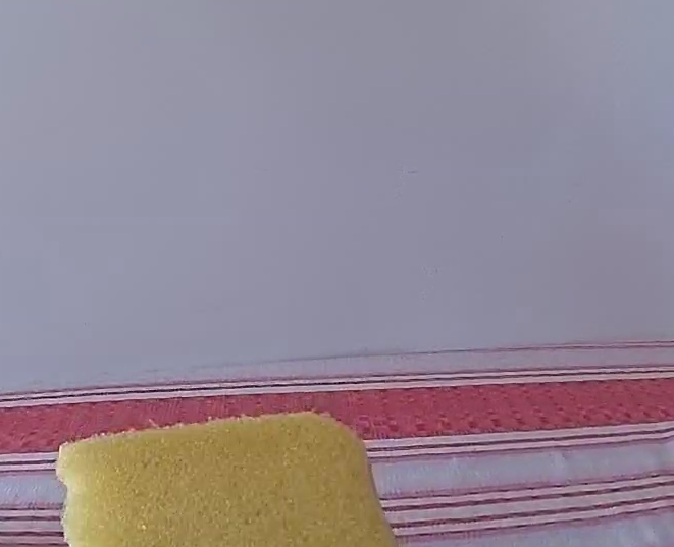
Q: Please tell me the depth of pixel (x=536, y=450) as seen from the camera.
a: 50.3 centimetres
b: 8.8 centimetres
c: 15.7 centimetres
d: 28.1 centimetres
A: d
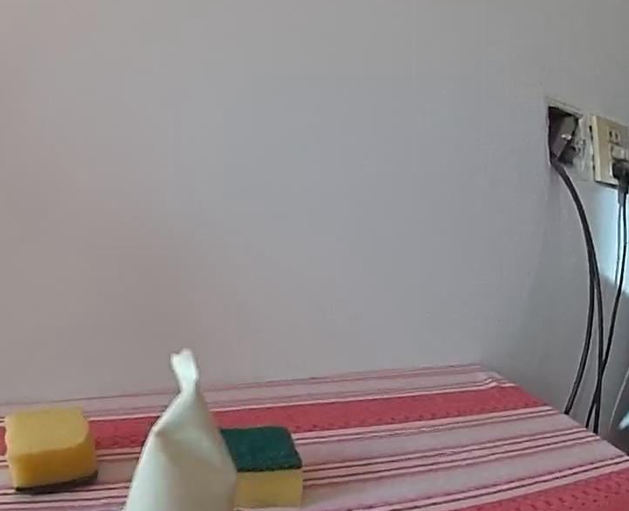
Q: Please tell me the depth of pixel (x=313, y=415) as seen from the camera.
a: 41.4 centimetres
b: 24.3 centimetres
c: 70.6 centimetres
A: a
